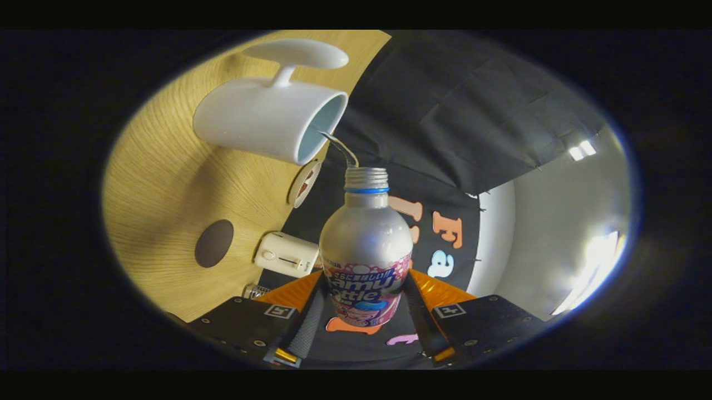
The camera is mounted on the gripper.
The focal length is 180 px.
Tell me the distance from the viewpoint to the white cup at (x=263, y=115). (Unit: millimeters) 79
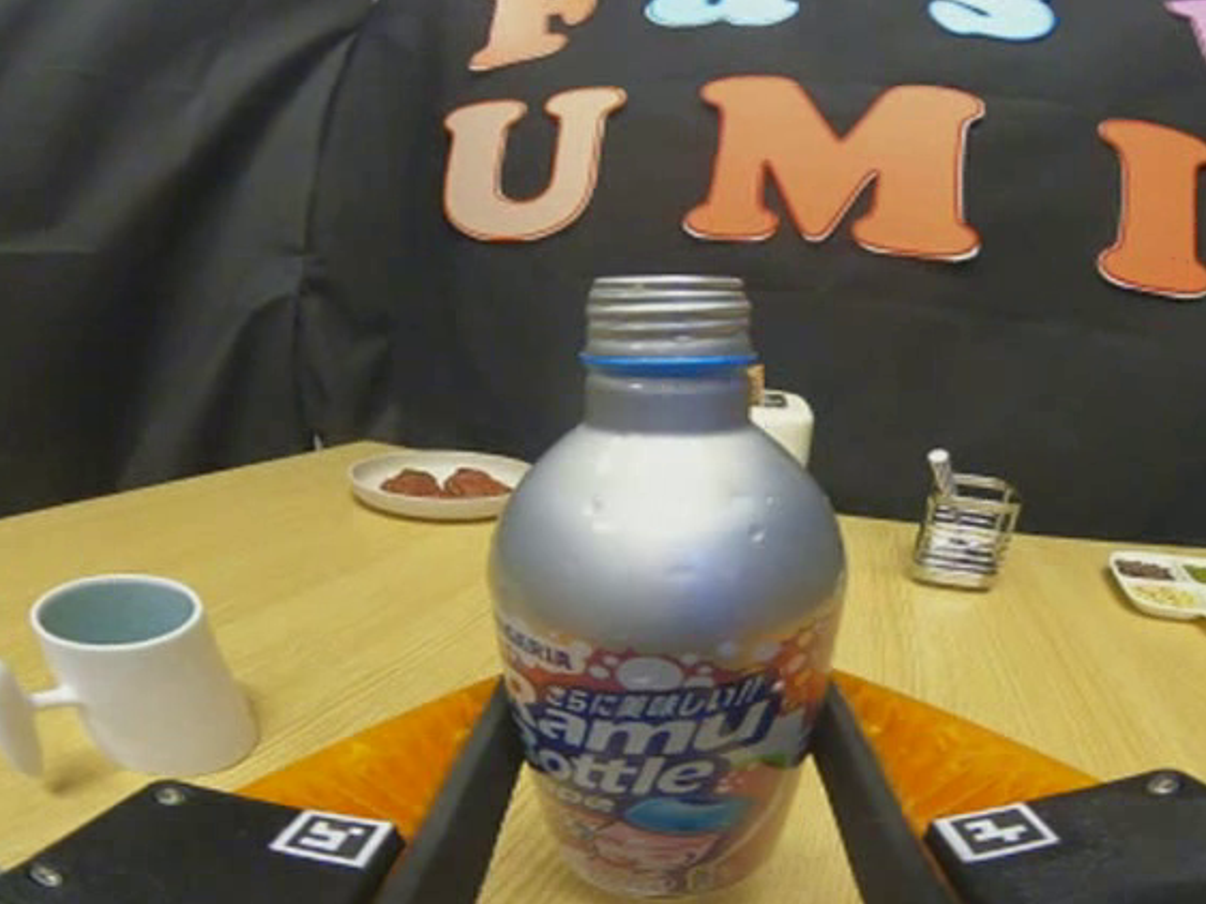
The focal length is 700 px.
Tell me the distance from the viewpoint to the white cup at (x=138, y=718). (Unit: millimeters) 176
